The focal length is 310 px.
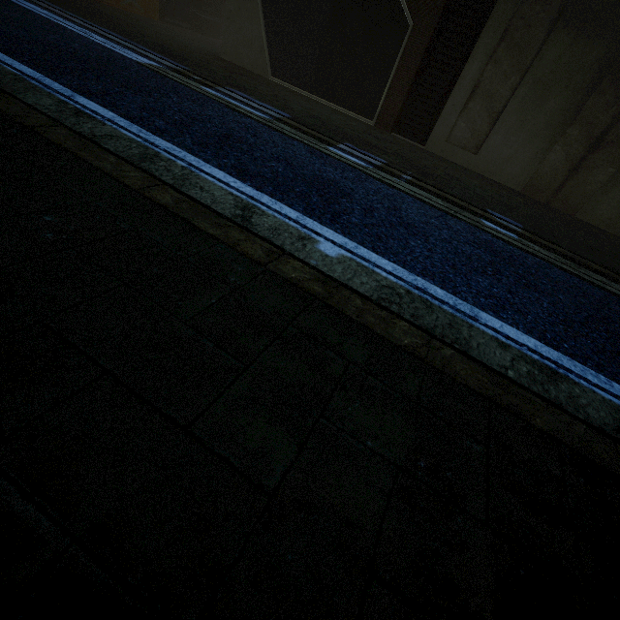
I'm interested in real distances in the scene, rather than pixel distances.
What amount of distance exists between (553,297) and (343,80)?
9.73m

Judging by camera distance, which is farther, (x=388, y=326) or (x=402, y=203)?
(x=402, y=203)

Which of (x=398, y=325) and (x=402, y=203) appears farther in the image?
(x=402, y=203)

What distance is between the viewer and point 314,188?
12.6 feet

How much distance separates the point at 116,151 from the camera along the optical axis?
2951 mm

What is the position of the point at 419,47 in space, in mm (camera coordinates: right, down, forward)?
(3076, -7330, 8672)

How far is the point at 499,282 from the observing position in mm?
3408

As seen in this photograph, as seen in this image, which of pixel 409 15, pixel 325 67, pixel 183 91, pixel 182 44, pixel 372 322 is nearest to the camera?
pixel 372 322

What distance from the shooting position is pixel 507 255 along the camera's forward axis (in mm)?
4242

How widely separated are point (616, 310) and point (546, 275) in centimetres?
90

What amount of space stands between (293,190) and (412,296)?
191 cm

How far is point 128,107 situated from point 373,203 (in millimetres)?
3374

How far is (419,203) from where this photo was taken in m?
4.83

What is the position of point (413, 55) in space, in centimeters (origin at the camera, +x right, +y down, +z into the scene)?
(293, -723, 881)

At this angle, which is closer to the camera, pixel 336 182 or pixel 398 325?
pixel 398 325

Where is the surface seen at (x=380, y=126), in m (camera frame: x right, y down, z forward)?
(2.26, -5.91, 9.98)

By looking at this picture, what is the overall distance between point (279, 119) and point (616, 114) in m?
8.20

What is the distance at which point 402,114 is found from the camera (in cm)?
962

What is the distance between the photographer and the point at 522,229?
561 cm

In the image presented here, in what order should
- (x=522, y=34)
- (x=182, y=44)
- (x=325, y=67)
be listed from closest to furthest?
(x=522, y=34) < (x=325, y=67) < (x=182, y=44)

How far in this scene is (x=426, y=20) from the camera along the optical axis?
8.35 meters

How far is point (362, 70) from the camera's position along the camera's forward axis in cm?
955

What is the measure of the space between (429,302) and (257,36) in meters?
12.3
